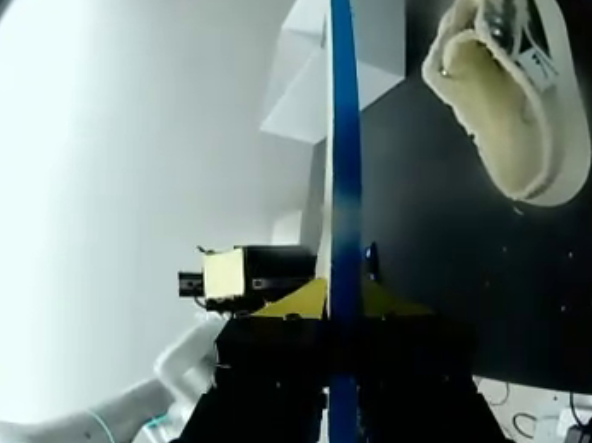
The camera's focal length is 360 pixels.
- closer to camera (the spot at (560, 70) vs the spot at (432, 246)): the spot at (560, 70)
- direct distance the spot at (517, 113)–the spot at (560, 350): 192 millimetres
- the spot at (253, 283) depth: 237 millimetres
